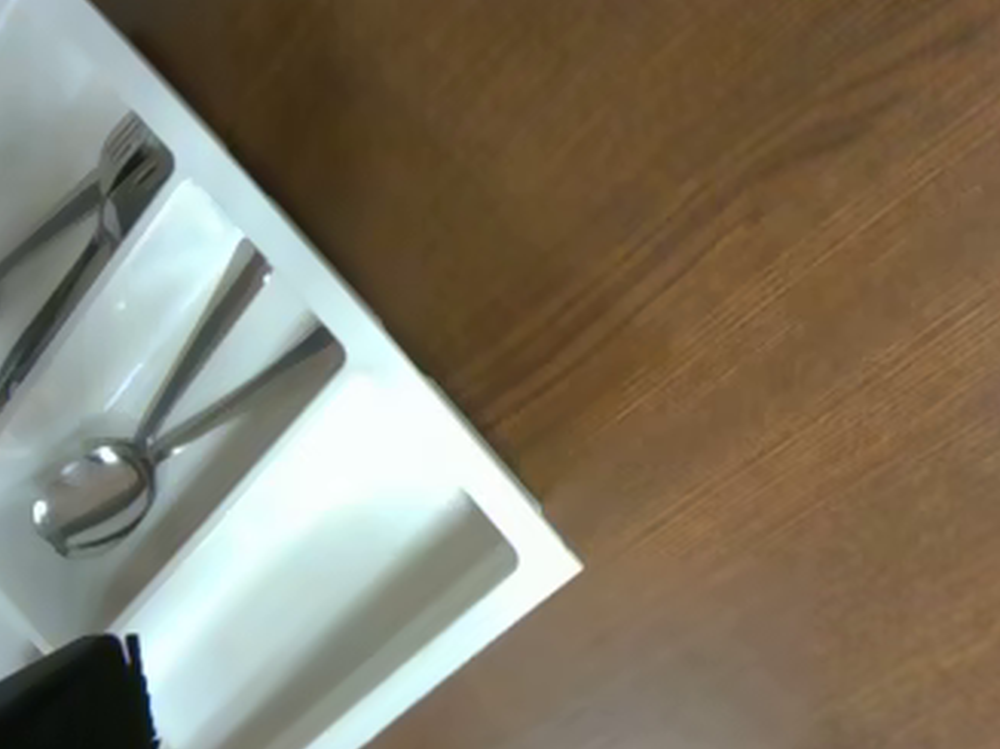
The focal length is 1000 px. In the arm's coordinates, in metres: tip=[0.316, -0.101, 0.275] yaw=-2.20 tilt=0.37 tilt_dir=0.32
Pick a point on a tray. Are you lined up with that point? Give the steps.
Tray: at (344, 554)
Spot straight below the gripper: (852, 264)
Offset right in the picture ≈ -0.220 m
Offset up in the picture ≈ -0.145 m
Picture right, in the arm's axes = (cos(yaw), sin(yaw)) = (cos(-2.20), sin(-2.20)) = (-0.589, -0.808)
Picture up, in the arm's axes = (-sin(yaw), cos(yaw)) = (0.808, -0.589)
Move = offset right * picture right + offset up * picture up = -0.220 * (-0.589, -0.808) + (-0.145) * (0.808, -0.589) = (0.012, 0.263) m
Target = tip + move = (0.316, -0.101) + (0.012, 0.263) = (0.328, 0.162) m
Distance to move = sqrt(0.012^2 + 0.263^2) = 0.263 m
Lined up (within 0.02 m)? 0.263 >= 0.02, so no
